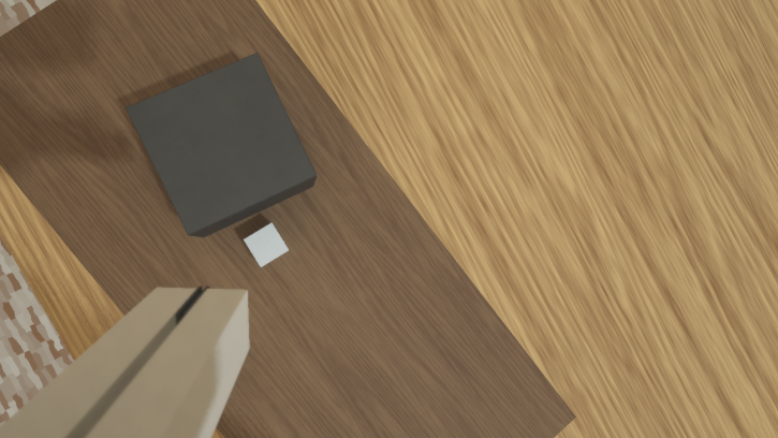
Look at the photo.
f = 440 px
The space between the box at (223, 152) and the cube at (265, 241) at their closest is 0.015m.
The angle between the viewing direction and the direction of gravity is 13 deg.
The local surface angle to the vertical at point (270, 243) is 90 deg.
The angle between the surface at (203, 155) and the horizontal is 0 deg.
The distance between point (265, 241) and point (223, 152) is 0.076m.
